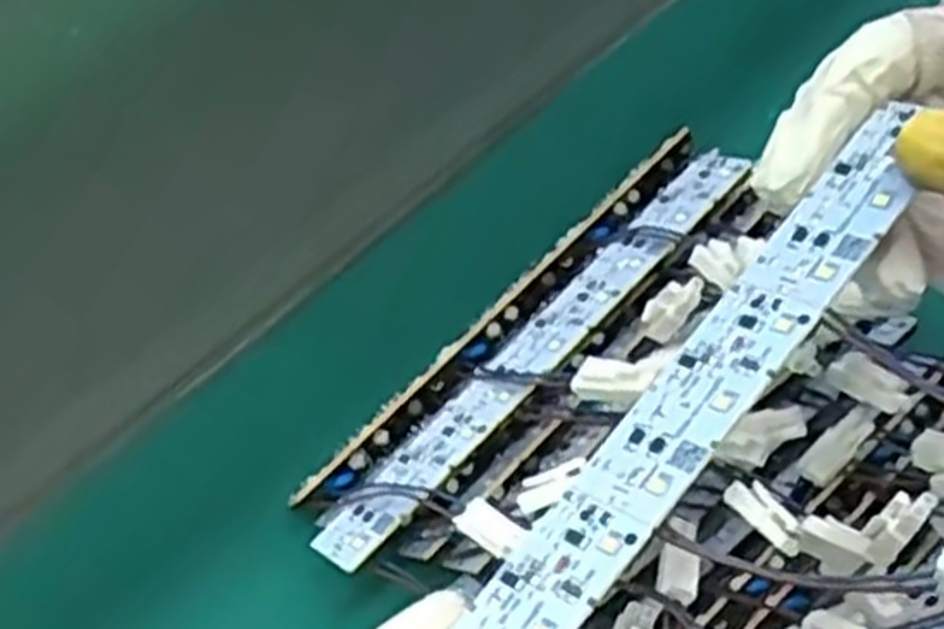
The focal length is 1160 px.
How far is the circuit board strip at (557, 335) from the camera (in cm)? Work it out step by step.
Opposite edges: (709, 152), (316, 551)
True size ≈ 18.1 cm
Size in pixels = sqrt((709 - 316)^2 + (551 - 152)^2) = 560 px
Distance from the camera = focal length * true size / size in pixels = 1160 * 18.1 / 560 = 37.5 cm
